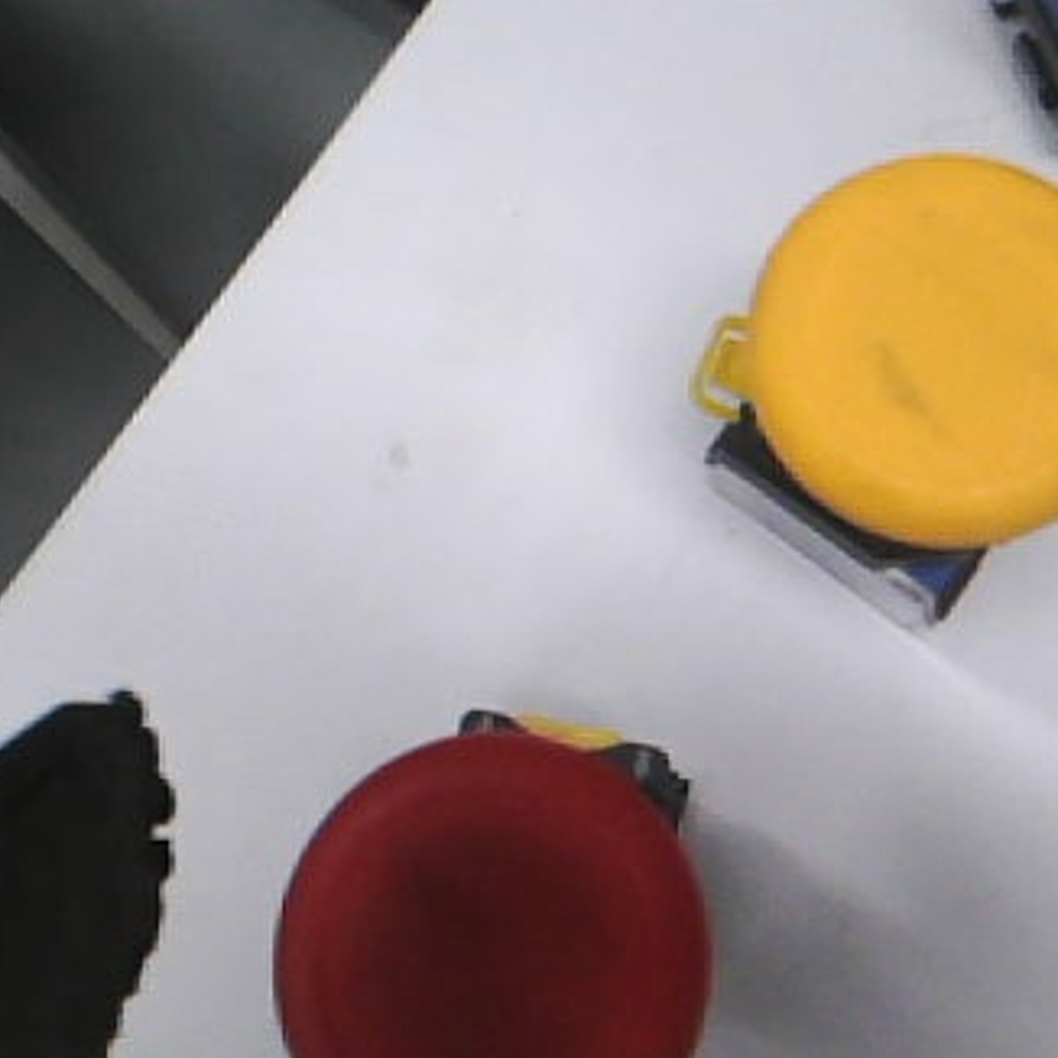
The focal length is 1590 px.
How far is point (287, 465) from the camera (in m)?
0.226
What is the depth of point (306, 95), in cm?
105.0
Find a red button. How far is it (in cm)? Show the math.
Location: (491, 949)
Edges: (277, 963), (709, 963)
Size in the image = 709 - 277 = 432 px
True size ≈ 3.8 cm
Depth = focal length × true size / size in the image = 1590 × 3.8 / 432 = 14.0 cm
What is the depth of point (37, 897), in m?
0.092
